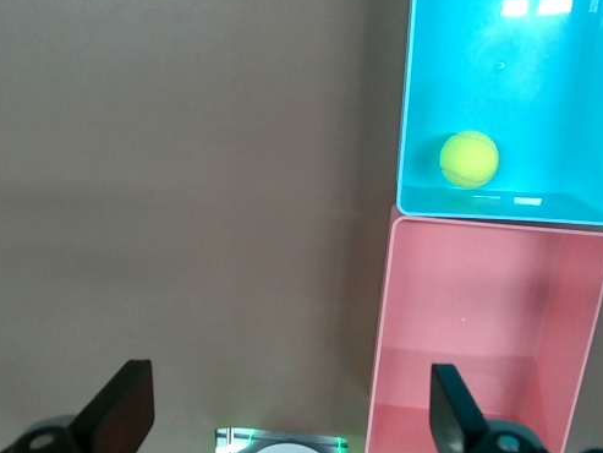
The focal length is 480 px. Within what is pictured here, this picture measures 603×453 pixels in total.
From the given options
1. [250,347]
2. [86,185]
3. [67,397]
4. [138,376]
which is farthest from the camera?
[67,397]

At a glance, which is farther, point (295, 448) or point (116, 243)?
point (295, 448)

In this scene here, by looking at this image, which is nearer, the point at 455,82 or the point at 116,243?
the point at 455,82

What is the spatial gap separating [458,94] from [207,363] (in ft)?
1.64

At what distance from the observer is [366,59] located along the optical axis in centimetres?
55.1

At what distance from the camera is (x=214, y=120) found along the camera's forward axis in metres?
0.59

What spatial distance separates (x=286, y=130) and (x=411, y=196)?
173 millimetres

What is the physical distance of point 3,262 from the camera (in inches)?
26.69

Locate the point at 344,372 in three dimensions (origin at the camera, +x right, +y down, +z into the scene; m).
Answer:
(0.062, 0.207, 0.682)

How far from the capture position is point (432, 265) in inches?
24.38

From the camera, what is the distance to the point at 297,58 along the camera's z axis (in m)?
0.56

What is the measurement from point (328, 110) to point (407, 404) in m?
0.43

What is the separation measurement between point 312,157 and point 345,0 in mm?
189

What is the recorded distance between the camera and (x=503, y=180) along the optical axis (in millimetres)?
579

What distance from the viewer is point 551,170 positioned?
0.57 m

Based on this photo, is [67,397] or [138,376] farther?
[67,397]

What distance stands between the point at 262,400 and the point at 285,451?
0.08 meters

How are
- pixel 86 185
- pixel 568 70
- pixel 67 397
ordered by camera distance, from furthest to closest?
pixel 67 397 → pixel 86 185 → pixel 568 70

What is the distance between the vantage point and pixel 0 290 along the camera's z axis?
2.270 feet

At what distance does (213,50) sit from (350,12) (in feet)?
0.56

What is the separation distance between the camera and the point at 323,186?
1.977 feet

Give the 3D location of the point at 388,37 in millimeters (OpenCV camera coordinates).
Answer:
(102, -223, 541)

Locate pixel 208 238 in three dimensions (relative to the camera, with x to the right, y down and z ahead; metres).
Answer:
(-0.123, 0.015, 0.638)
